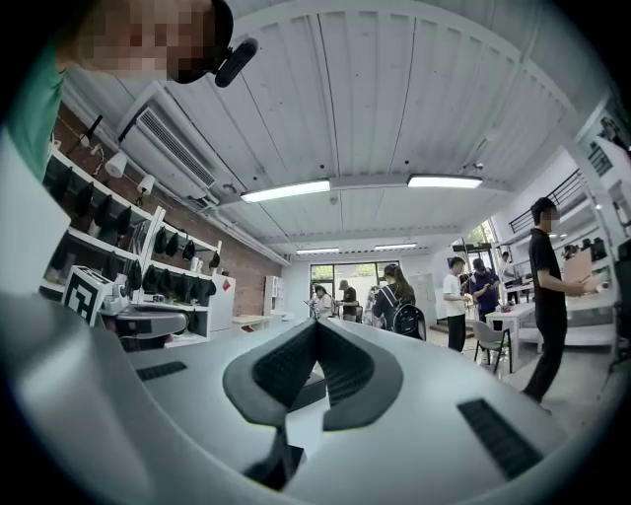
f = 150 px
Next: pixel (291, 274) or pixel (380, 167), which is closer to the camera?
Pixel (380, 167).
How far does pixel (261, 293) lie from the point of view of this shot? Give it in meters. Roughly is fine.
Approx. 4.6 m.
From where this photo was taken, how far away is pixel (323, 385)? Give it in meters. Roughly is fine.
Approx. 0.5 m.
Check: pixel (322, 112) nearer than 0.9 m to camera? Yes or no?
No.
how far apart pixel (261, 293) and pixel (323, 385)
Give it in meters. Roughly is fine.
Approx. 4.5 m.
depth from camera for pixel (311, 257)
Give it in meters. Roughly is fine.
Approx. 5.2 m.
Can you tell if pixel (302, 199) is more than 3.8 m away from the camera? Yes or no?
No.
